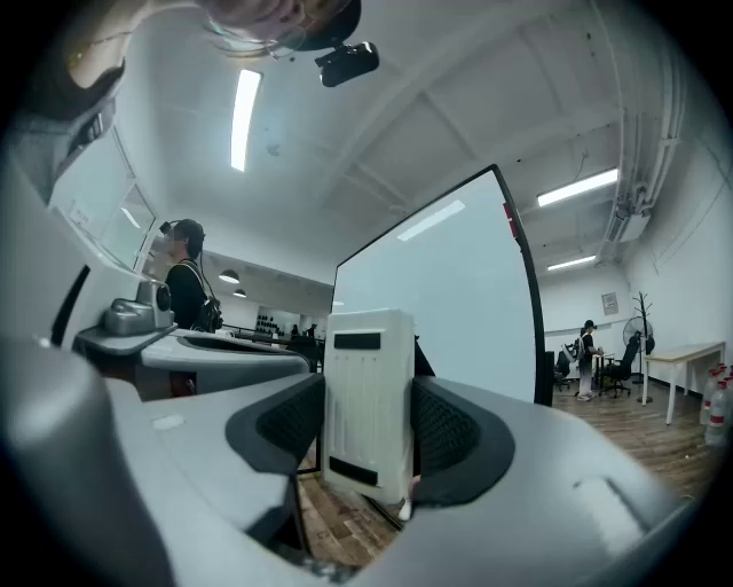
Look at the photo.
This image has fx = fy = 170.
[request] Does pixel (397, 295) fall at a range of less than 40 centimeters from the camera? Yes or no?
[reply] no
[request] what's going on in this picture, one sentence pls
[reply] A fisheye view of a gray gripper with black pads holding an off-white piece with two black strips, in a white-walled room with a big whiteboard-like panel, people and tables behind it.
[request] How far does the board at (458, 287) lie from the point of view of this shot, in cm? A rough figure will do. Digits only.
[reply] 52
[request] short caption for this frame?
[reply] Gripper holding a pale plastic piece
